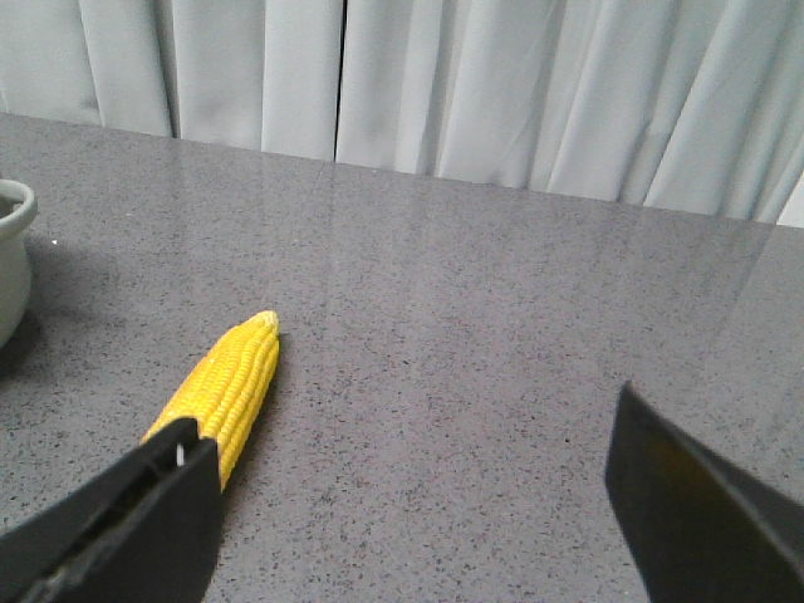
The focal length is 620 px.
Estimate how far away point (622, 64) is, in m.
0.684
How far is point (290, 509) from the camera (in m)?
0.351
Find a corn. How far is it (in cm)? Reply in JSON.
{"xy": [221, 395], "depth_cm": 35.5}
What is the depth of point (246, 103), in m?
0.751
